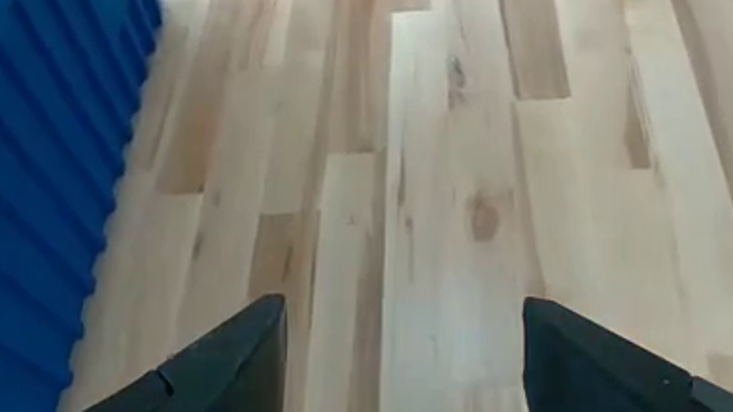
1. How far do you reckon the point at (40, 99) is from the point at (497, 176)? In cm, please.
28.2 cm.
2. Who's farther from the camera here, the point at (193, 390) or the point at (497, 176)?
The point at (497, 176).
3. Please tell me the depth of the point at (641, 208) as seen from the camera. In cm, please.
39.2 cm.
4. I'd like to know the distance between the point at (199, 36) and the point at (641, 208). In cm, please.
37.3 cm.
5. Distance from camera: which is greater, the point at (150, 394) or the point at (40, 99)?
The point at (40, 99).
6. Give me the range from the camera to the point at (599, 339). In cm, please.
8.5 cm.
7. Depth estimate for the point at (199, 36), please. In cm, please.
52.2 cm.
